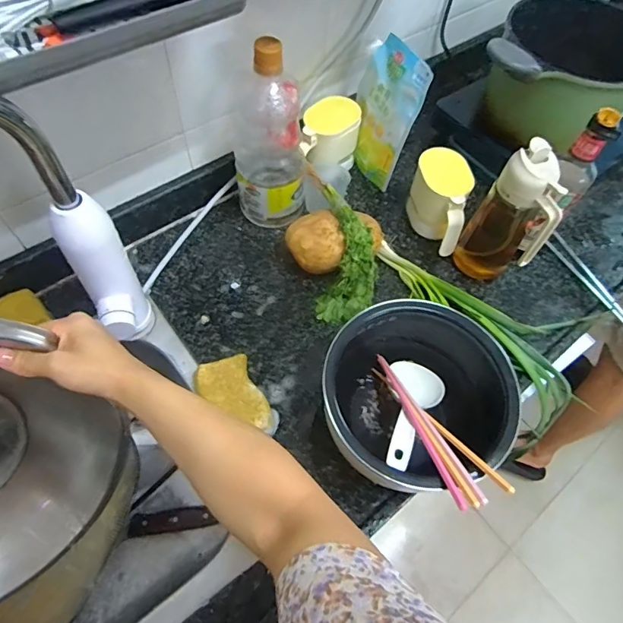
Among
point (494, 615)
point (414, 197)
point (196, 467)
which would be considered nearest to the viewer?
point (196, 467)

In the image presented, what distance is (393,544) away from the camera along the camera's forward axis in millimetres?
1257

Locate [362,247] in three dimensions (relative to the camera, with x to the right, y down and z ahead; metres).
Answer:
(0.068, -0.086, 0.605)

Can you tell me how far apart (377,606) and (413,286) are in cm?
49.2

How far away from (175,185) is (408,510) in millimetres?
1068

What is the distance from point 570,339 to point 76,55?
2.195ft

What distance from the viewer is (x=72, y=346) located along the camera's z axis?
403mm

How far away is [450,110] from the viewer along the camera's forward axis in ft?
2.566

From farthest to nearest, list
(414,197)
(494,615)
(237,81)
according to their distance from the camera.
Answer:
(494,615)
(414,197)
(237,81)

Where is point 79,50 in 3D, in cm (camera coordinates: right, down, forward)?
(-18.4, -20.6, 35.6)

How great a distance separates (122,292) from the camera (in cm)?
52.2

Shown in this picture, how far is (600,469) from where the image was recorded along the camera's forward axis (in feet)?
5.026

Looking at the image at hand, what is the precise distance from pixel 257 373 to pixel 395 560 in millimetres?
947

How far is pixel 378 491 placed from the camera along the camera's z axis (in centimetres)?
52.7

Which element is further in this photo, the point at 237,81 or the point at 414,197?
the point at 414,197

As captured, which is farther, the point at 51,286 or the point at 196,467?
the point at 51,286

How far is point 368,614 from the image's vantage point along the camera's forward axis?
0.736ft

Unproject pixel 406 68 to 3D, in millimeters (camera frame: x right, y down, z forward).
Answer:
(134, -341, 633)

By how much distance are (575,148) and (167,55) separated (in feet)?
1.645

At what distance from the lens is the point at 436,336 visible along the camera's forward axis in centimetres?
56.1

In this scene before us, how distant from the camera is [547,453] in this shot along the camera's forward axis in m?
1.281

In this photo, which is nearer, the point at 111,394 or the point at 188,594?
the point at 111,394

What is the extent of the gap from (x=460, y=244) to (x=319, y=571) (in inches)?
21.11
